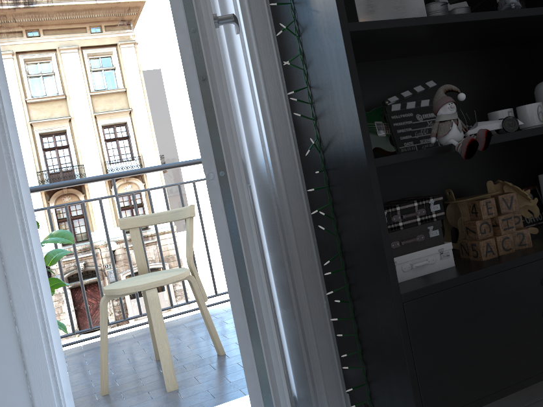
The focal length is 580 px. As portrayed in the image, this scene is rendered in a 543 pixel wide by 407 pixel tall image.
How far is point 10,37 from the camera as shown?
22.1m

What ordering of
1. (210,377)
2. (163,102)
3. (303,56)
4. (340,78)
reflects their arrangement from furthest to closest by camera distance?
(163,102), (210,377), (303,56), (340,78)

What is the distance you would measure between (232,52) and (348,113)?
0.51m

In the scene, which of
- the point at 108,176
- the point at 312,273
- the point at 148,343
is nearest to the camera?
the point at 312,273

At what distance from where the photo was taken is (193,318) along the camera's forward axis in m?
3.66

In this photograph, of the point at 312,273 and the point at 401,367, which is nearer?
the point at 401,367

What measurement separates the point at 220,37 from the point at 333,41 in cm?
46

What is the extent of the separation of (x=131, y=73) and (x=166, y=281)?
73.9 ft

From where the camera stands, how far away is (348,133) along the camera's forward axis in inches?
50.9

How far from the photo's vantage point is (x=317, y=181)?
1484 millimetres

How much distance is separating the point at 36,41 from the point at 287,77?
77.1ft

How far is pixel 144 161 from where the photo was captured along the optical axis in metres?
23.6

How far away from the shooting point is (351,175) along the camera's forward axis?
4.31ft

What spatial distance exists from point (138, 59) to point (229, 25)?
23.4 meters

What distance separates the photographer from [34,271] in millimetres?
1484

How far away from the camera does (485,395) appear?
1.32m

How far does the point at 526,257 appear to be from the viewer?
1.39 meters

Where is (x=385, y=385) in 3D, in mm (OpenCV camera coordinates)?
(270, 432, 1364)

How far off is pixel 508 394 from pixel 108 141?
76.4ft

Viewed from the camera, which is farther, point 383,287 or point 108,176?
point 108,176

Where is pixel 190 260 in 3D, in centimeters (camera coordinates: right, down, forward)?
(-37, 26, 264)

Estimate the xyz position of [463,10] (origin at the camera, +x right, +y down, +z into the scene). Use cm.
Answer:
(56, -56, 164)

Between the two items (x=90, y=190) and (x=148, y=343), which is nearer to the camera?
(x=148, y=343)
